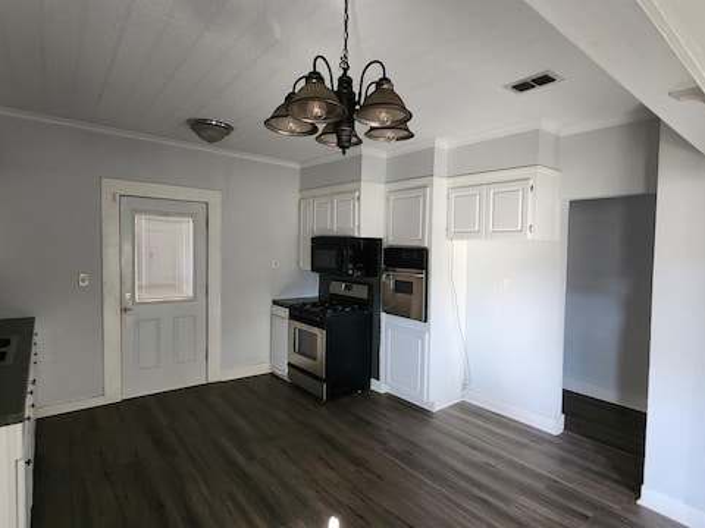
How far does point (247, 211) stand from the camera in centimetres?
467

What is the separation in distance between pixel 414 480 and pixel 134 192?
11.6ft

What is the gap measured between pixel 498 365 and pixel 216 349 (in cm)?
296

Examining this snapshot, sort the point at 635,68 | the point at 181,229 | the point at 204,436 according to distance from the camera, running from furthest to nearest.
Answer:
the point at 181,229 → the point at 204,436 → the point at 635,68

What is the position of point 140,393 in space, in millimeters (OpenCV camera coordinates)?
(-2084, 1284, 4132)

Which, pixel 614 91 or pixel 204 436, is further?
pixel 204 436

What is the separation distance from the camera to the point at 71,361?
3760 millimetres

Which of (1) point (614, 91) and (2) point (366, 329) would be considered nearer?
(1) point (614, 91)

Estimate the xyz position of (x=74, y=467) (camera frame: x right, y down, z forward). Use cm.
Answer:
(-191, 140, 291)

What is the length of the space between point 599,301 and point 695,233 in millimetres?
1999

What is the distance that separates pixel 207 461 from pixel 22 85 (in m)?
2.88

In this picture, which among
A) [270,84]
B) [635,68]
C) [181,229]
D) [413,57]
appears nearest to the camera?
[635,68]

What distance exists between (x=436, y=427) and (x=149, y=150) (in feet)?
12.3

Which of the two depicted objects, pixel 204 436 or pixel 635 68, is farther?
pixel 204 436

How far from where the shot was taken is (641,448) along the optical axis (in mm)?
3092

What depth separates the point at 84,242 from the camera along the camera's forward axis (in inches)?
150

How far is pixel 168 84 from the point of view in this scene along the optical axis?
8.84 ft

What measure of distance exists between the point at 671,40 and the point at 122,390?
4.62 m

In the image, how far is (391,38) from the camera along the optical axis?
1967mm

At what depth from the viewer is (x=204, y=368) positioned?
4.49 meters

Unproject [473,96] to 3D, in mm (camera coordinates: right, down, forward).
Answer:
(805, -1110, 2636)

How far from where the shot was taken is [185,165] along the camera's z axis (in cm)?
426

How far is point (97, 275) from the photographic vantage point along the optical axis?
12.7 feet
